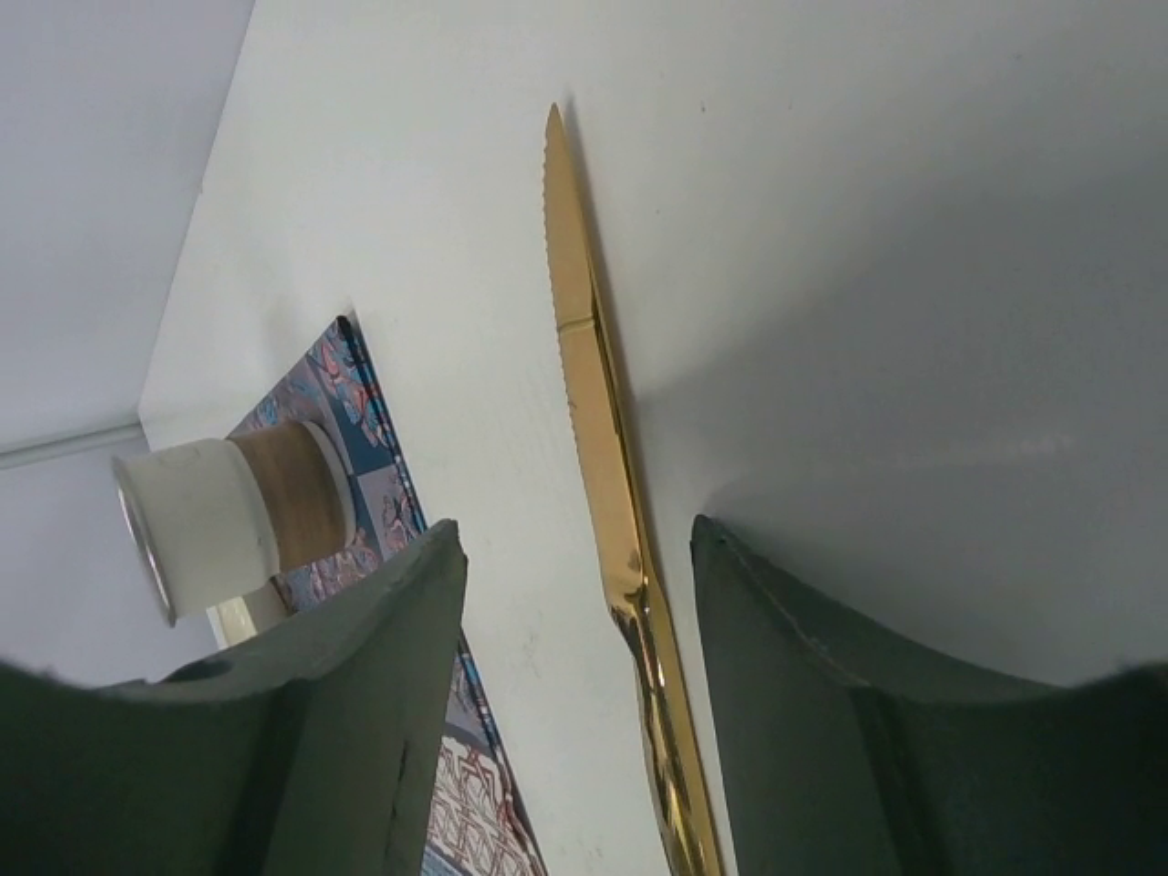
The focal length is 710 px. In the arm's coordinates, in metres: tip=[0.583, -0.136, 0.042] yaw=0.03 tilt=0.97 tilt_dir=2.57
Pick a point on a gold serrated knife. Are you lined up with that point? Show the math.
Gold serrated knife: pixel (634, 594)
Spot straight below the gripper: (655, 499)
Gap right in the picture ≈ -0.002 m
Gap up in the picture ≈ -0.025 m
Picture right, in the arm's axes = (cos(yaw), sin(yaw)) = (cos(0.03), sin(0.03)) = (1.000, 0.030)
Picture up, in the arm's axes = (-sin(yaw), cos(yaw)) = (-0.030, 1.000)
Move = gap right × picture right + gap up × picture up = -0.002 × (1.000, 0.030) + (-0.025) × (-0.030, 1.000) = (-0.001, -0.025) m
New position = tip + move = (0.583, -0.136) + (-0.001, -0.025) = (0.582, -0.161) m
Length of the move = √((-0.001)² + (-0.025)²) = 0.025 m
Lined up (within 0.02 m)? 0.025 ≥ 0.02, so no
